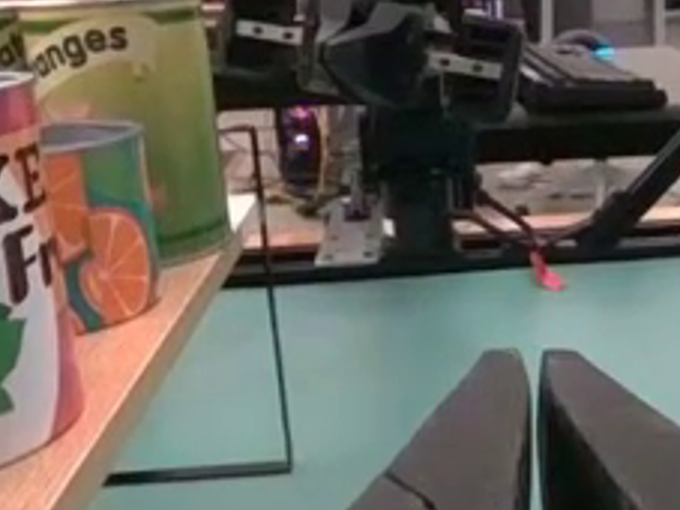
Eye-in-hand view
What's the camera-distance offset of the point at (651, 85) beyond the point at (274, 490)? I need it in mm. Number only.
596
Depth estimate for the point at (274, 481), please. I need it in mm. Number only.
501
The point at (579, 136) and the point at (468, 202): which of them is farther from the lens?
point at (579, 136)
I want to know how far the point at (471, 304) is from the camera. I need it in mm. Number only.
704
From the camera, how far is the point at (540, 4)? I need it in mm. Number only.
3591
